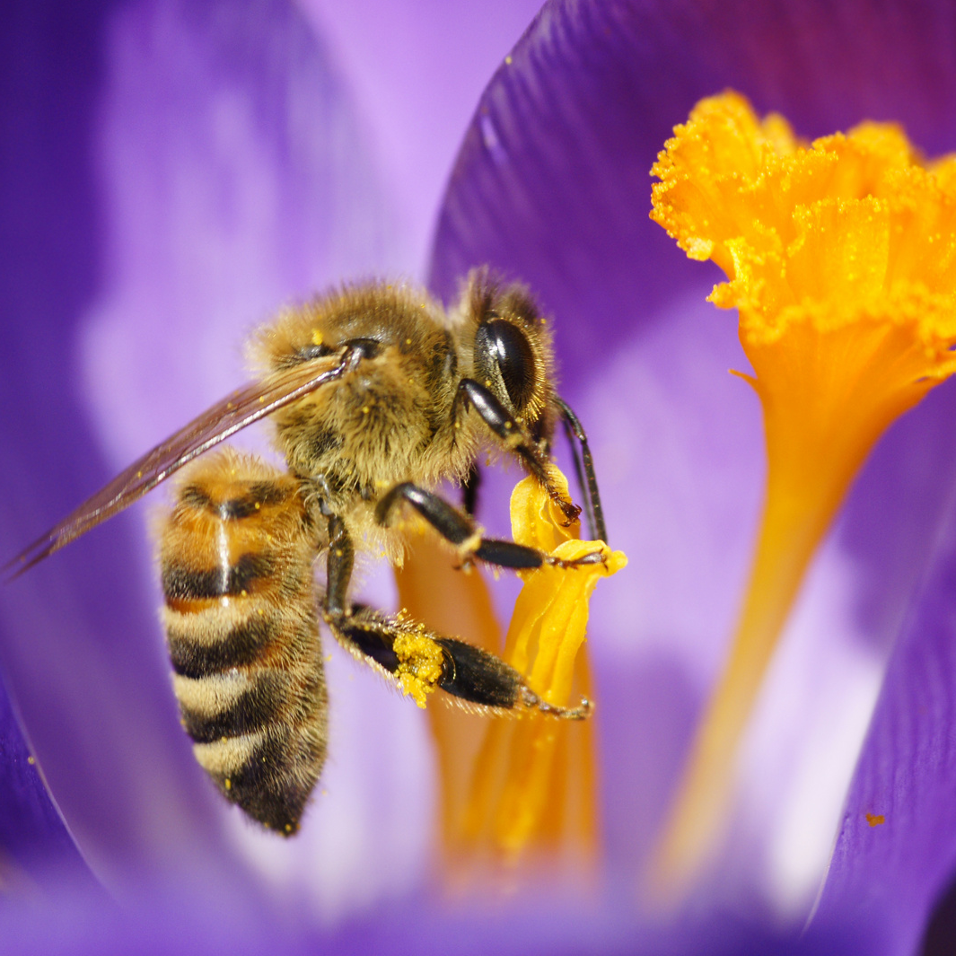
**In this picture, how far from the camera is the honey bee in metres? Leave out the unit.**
0.044

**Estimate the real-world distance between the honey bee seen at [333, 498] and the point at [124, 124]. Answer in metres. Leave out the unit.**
0.013

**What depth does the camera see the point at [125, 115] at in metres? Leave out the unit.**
0.052

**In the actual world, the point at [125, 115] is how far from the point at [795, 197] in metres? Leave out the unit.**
0.017

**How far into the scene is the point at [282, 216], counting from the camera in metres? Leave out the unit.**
0.054

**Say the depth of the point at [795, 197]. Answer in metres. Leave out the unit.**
0.044

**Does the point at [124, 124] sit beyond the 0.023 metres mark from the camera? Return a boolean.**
true

